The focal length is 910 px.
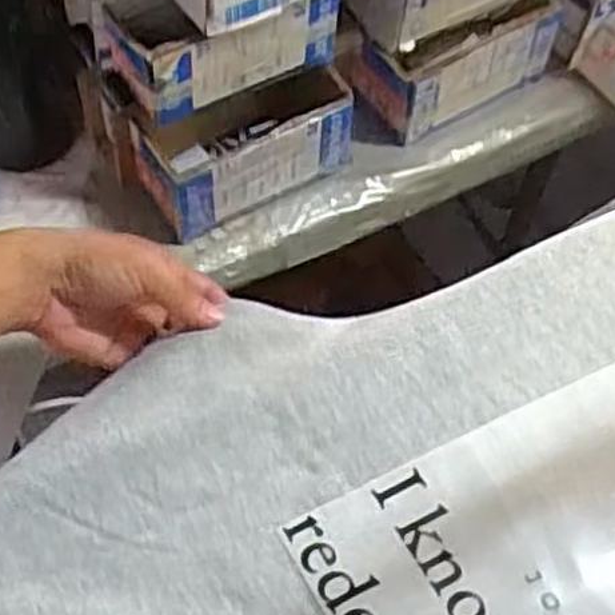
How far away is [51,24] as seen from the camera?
2.375 ft

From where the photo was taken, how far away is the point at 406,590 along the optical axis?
0.432 m

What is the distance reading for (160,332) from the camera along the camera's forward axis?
0.560m

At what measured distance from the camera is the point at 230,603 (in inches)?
16.75

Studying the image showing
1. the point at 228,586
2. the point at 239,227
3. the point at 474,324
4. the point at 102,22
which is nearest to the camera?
the point at 228,586

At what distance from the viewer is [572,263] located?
21.43 inches

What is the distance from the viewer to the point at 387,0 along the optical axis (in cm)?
67.6

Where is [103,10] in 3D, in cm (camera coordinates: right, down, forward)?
(-14.5, -20.9, 64.4)

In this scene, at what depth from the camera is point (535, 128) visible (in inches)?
31.04

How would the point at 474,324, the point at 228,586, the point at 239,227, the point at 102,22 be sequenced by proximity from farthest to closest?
the point at 239,227, the point at 102,22, the point at 474,324, the point at 228,586

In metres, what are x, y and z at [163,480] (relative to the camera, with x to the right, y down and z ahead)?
(-0.074, 0.089, 0.457)

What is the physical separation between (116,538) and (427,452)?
6.43 inches

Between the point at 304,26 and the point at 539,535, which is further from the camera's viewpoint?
the point at 304,26

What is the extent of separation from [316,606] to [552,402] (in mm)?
167

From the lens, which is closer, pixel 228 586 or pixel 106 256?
pixel 228 586

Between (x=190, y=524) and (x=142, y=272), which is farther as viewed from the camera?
(x=142, y=272)

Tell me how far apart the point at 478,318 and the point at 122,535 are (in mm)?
228

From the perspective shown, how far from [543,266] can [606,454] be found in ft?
0.400

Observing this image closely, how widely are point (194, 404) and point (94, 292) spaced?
103 mm

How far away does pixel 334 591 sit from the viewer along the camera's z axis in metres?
0.432

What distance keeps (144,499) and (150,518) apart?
0.010 metres

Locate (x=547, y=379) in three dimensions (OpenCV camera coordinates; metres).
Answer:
(0.128, 0.039, 0.498)

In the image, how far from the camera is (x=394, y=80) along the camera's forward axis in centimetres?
75.1
